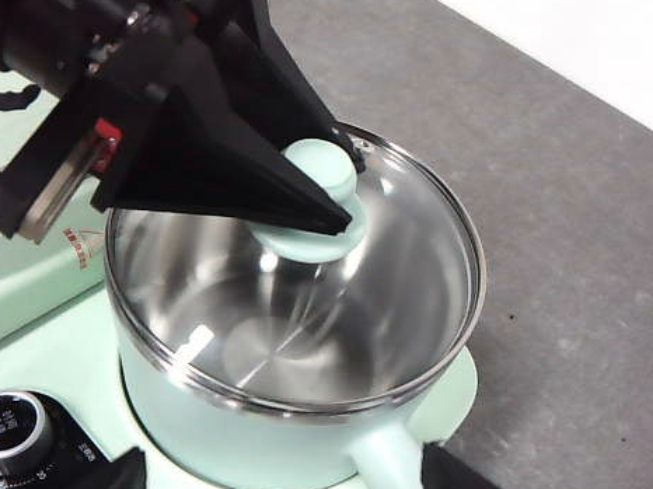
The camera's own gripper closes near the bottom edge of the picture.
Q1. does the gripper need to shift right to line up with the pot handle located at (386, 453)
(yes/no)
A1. Yes

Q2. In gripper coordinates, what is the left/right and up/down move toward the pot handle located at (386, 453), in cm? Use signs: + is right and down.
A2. 3.9, 6.5

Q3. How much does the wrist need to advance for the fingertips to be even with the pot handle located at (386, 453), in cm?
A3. 10.2

